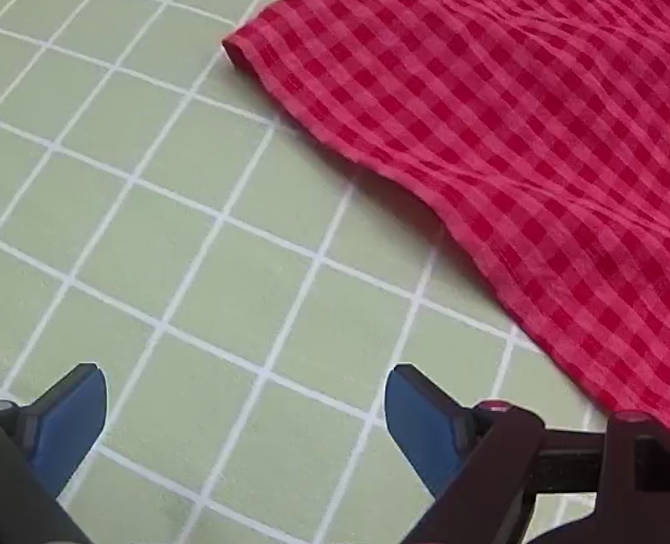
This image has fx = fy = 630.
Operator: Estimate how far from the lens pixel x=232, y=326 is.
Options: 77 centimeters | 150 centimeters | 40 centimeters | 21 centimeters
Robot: 21 centimeters
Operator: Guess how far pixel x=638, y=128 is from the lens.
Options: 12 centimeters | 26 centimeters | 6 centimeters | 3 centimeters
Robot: 26 centimeters
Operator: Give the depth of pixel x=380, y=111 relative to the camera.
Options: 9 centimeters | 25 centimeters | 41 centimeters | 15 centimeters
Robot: 25 centimeters
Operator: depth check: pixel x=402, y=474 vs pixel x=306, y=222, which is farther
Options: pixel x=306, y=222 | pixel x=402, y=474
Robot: pixel x=306, y=222
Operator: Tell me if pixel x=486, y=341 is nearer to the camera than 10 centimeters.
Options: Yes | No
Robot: No
